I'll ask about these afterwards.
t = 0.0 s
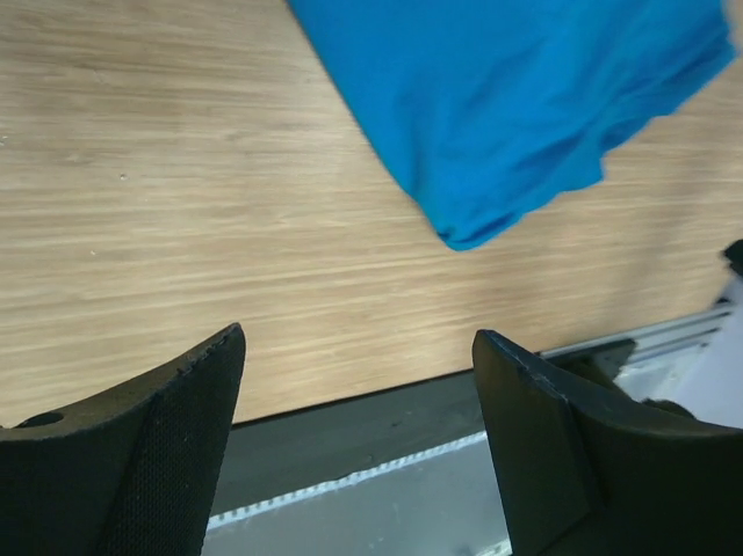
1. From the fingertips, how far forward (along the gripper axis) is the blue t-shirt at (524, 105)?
15.2 cm.
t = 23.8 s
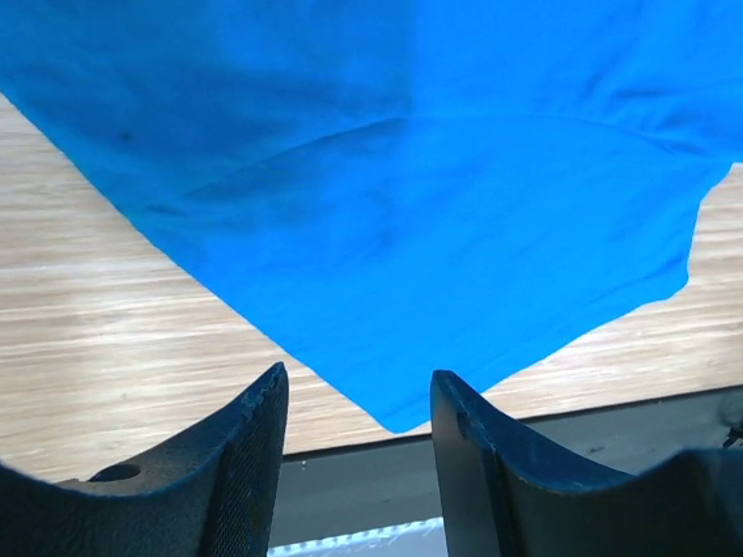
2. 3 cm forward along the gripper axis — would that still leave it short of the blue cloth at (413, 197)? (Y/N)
Y.
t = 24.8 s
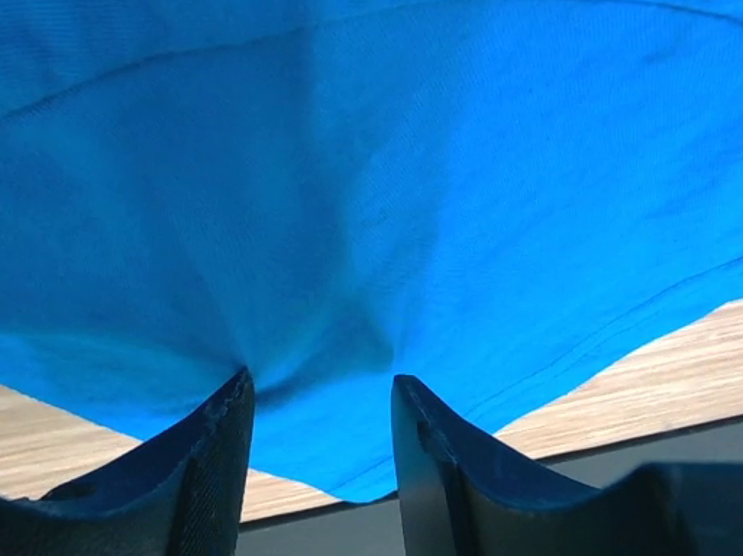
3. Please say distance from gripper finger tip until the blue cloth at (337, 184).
5.9 cm.
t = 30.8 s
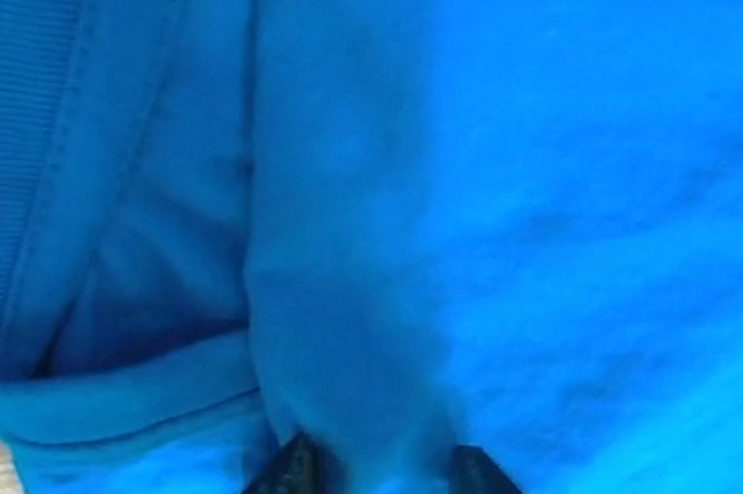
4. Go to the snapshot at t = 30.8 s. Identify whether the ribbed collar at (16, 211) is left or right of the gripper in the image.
Left.
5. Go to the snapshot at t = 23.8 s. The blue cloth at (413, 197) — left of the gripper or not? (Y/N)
N.
